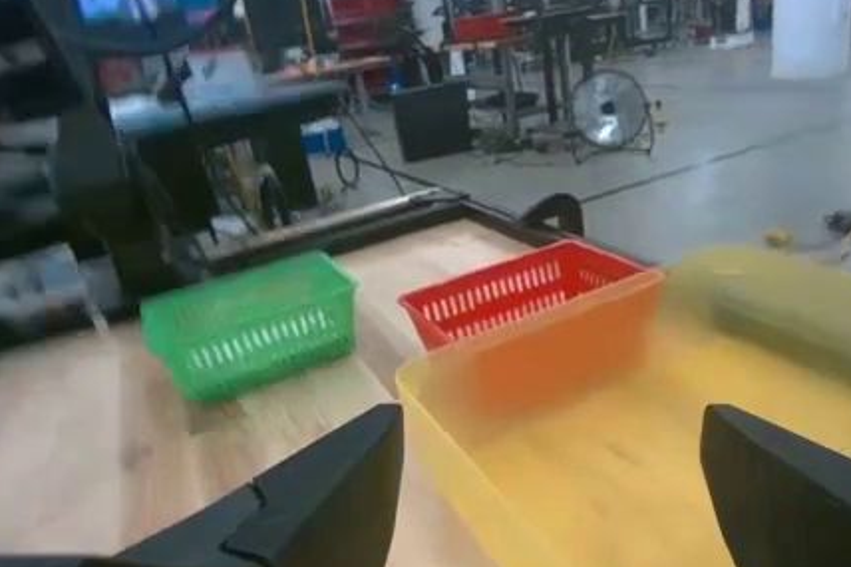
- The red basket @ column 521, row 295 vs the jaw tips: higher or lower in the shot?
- The red basket @ column 521, row 295 is higher in the shot.
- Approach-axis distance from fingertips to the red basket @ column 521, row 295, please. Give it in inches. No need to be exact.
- About 15 in, forward only.
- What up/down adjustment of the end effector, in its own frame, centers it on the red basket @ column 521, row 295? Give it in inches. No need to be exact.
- For the arm to point straight at the red basket @ column 521, row 295, its up/down shift in the tool frame is 4 in down.
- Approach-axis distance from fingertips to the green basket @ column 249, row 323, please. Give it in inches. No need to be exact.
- About 13 in, forward only.
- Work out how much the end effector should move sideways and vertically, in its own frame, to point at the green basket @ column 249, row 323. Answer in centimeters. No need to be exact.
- Move 19 cm to the left and 11 cm down.
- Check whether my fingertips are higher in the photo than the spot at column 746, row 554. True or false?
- True.
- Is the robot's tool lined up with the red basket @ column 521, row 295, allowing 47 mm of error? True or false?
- False
